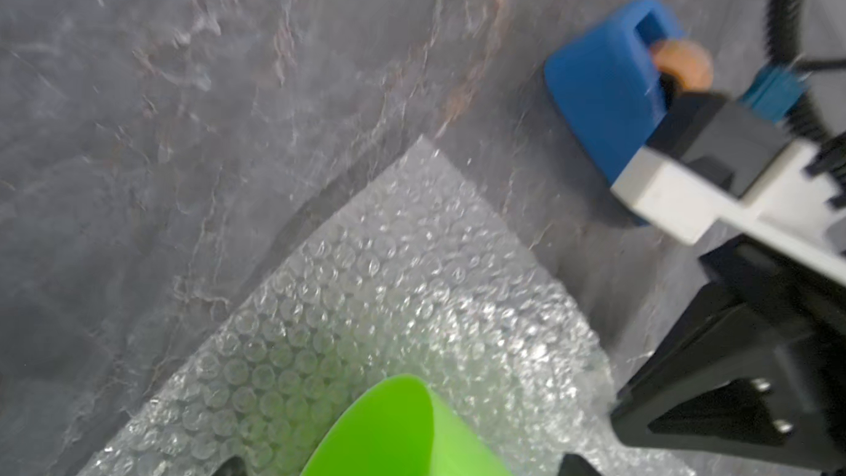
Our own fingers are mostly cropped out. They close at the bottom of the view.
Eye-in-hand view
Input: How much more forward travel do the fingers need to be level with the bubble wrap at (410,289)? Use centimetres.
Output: 10.3 centimetres.
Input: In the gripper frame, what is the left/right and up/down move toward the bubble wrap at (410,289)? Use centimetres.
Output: Right by 0.3 centimetres, then down by 2.3 centimetres.
